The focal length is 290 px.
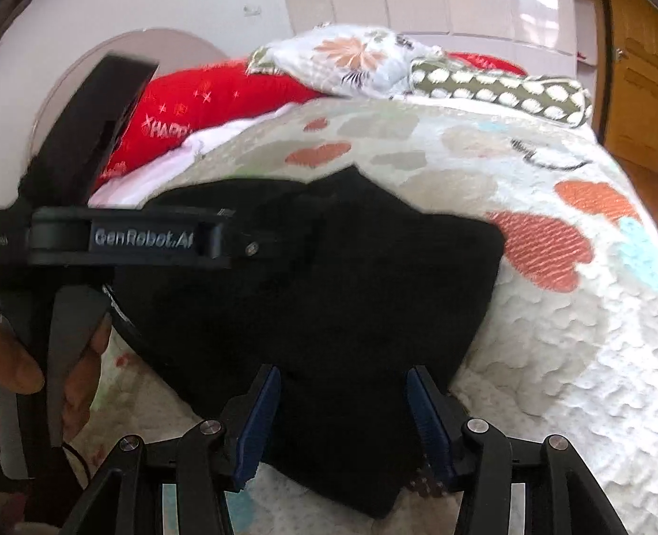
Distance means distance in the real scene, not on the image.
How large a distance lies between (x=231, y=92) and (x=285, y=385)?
788 mm

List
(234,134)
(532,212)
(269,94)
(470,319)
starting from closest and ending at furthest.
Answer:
(470,319), (532,212), (234,134), (269,94)

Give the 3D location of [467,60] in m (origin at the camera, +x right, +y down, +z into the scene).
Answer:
(0.476, -0.761, 0.760)

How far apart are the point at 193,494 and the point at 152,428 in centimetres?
12.8

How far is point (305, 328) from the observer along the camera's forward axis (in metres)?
0.15

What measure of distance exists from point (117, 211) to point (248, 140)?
49.2 cm

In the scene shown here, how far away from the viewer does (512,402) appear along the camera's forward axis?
0.11m

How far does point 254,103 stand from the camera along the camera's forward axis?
2.260ft

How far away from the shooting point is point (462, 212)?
219 mm

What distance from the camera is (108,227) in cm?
7.7

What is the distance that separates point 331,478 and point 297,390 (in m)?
0.05

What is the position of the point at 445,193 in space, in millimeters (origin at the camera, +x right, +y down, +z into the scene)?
(104, -69, 243)

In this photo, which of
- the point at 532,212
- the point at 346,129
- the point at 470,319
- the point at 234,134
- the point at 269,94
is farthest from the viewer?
the point at 269,94

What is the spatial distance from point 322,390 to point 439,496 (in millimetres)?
73

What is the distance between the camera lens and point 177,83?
619 millimetres

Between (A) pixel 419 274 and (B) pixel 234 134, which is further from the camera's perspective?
(B) pixel 234 134

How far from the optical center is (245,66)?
650 millimetres

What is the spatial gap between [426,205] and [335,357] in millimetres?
160

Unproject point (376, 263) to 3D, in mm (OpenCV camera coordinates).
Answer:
(28, -2, 170)

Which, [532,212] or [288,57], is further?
[288,57]

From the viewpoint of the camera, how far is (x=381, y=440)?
0.10m

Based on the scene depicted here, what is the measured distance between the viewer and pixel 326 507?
3.60 inches

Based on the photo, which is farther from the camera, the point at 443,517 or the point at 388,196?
the point at 388,196
